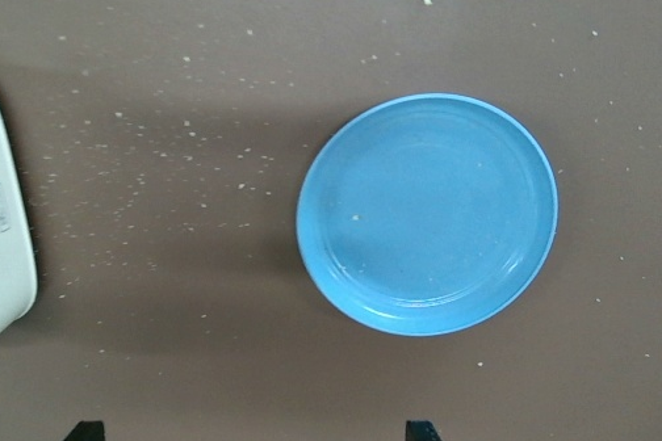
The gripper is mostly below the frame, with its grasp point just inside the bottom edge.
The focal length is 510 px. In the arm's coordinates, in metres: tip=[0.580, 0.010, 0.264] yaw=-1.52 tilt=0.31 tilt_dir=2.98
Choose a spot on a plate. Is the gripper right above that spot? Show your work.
Plate: at (426, 210)
Going straight down, the gripper lands at: (298, 187)
Gap right in the image ≈ 0.102 m
Gap up in the image ≈ -0.016 m
Image right, in the arm's axes = (cos(yaw), sin(yaw)) = (cos(-1.52), sin(-1.52)) = (0.051, -0.999)
Image up, in the arm's axes = (-sin(yaw), cos(yaw)) = (0.999, 0.051)
Move = gap right × image right + gap up × image up = 0.102 × (0.051, -0.999) + (-0.016) × (0.999, 0.051) = (-0.011, -0.103) m
New position = tip + move = (0.580, 0.010) + (-0.011, -0.103) = (0.569, -0.093) m
Length of the move = √((-0.011)² + (-0.103)²) = 0.104 m
Lined up (within 0.02 m)? 0.104 ≥ 0.02, so no
